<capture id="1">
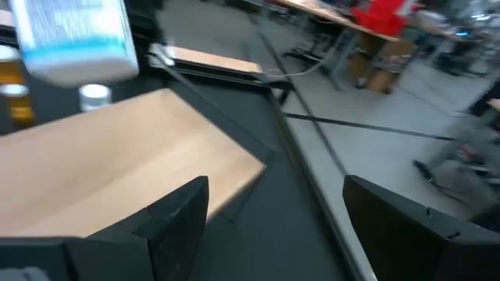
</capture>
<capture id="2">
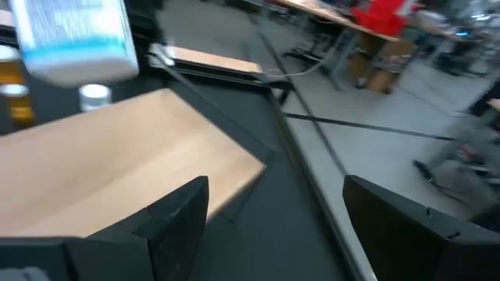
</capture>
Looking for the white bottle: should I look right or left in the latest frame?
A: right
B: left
B
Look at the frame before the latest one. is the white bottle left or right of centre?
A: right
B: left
B
